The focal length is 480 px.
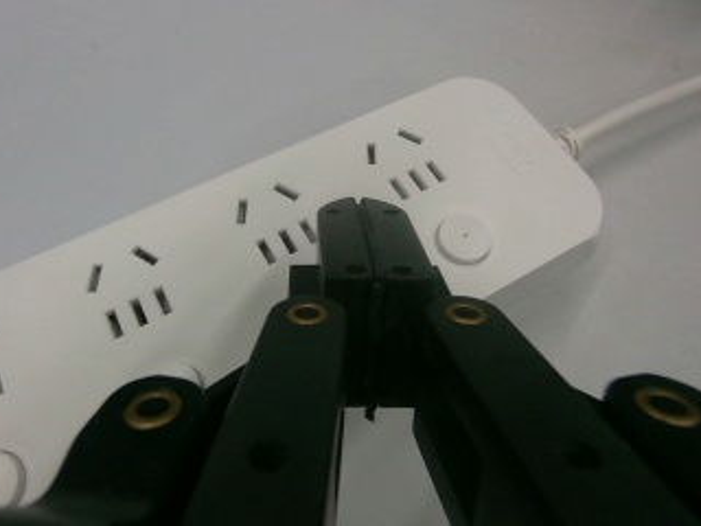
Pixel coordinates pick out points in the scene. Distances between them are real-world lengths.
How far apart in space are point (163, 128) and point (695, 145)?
20.8 centimetres

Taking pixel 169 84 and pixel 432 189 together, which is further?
pixel 169 84

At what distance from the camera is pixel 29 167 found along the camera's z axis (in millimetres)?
169

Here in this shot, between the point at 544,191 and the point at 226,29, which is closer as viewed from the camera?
the point at 544,191

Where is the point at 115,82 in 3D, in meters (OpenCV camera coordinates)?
(-0.097, -0.074, 0.190)

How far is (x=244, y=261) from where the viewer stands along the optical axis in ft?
0.410

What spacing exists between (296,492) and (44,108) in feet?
0.644

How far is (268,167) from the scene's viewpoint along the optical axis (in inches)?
5.44

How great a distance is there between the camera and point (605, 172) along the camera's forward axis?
18.4 cm

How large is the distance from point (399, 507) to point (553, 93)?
169mm

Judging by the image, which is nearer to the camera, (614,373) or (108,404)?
(108,404)

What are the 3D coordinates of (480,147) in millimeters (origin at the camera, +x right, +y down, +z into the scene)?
(39, -35, 146)

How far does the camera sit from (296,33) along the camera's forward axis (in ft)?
0.681

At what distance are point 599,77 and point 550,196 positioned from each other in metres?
0.100

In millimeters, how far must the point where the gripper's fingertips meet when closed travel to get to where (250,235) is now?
33

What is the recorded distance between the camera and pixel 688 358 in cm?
15.3

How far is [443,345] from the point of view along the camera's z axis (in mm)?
71

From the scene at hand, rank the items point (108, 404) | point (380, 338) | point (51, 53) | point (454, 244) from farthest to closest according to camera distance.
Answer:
point (51, 53)
point (454, 244)
point (380, 338)
point (108, 404)

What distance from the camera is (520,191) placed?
0.140 meters

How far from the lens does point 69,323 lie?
0.114 metres

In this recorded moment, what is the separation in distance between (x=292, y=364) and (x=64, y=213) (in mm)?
137

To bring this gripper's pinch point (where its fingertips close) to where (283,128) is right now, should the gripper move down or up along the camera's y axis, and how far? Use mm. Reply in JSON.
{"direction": "up", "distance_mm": 48}

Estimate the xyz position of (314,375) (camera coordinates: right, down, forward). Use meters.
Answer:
(-0.005, 0.015, 0.064)

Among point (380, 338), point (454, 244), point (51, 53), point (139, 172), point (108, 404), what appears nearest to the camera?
point (108, 404)

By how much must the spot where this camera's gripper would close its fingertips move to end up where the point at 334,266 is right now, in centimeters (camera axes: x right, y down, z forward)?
(-0.2, 0.5, -2.1)

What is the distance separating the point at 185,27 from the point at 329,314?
0.608ft

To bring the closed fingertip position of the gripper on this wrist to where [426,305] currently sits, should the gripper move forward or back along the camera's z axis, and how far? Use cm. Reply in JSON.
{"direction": "back", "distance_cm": 2.3}
